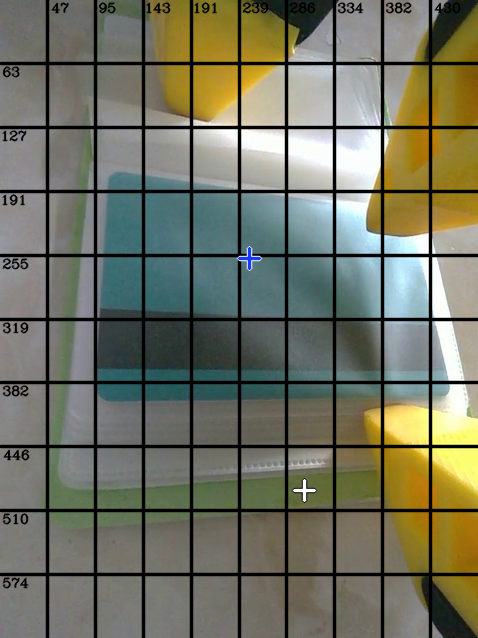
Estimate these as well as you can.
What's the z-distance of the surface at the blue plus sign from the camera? 96 millimetres
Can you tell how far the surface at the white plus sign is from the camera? 87 millimetres
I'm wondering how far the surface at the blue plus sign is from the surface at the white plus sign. 55 millimetres
